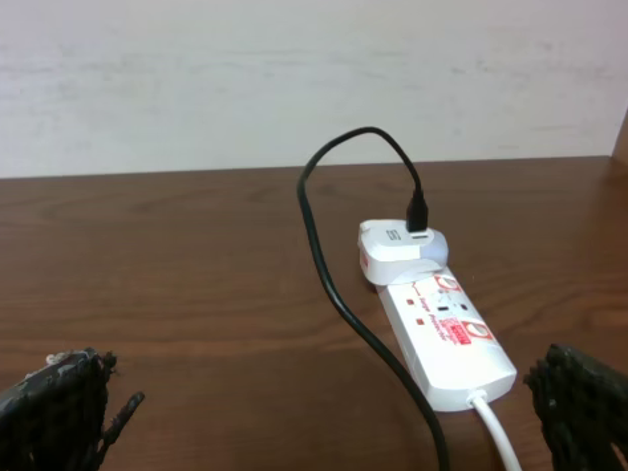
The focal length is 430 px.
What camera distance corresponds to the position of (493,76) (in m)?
0.599

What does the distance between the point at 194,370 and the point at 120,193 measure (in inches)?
12.97

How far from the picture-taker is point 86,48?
51.4 centimetres

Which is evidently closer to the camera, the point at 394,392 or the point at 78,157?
the point at 394,392

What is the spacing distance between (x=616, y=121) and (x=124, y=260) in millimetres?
725

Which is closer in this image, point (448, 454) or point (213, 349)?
point (448, 454)

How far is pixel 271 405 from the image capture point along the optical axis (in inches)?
11.17

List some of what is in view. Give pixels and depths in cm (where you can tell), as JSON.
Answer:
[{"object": "pale wall", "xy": [264, 76], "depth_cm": 56.0}, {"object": "white adapter", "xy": [404, 248], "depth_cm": 34.6}, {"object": "black cable", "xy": [331, 288]}, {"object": "socket strip", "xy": [444, 321], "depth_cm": 31.8}]

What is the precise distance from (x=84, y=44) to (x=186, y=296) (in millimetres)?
354

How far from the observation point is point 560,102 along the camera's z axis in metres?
0.632

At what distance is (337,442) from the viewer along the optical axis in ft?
0.860

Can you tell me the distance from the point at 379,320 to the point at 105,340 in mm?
216

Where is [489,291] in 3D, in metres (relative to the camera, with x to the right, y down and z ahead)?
(0.159, 0.051, 0.391)

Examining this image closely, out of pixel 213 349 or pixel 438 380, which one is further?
pixel 213 349

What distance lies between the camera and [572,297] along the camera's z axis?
385 millimetres

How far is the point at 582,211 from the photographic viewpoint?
521mm

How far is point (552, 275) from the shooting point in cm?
41.3

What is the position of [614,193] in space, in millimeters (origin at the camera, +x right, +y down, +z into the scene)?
(399, -57, 568)
